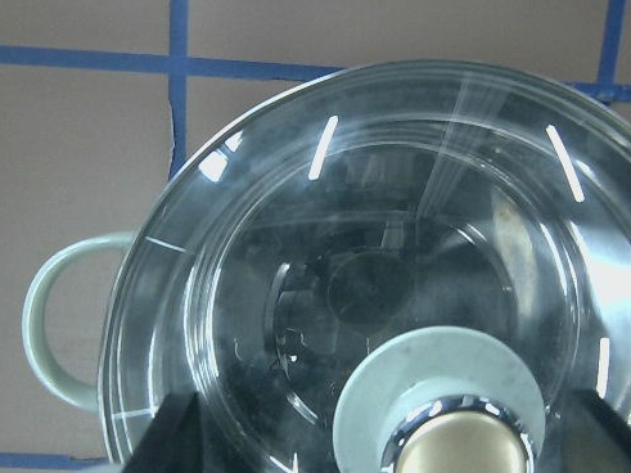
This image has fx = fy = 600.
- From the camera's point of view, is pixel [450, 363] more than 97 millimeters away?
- Yes
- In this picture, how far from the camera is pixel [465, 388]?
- The photo places pixel [465, 388] at a depth of 178 millimeters.
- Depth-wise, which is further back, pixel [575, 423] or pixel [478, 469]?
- Measured from the camera, the farther of pixel [575, 423] and pixel [478, 469] is pixel [478, 469].
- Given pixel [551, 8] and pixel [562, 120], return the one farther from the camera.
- In this photo, of pixel [551, 8] and pixel [562, 120], the more distant one is pixel [551, 8].
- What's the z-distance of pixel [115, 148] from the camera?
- Pixel [115, 148] is at a depth of 347 millimeters.
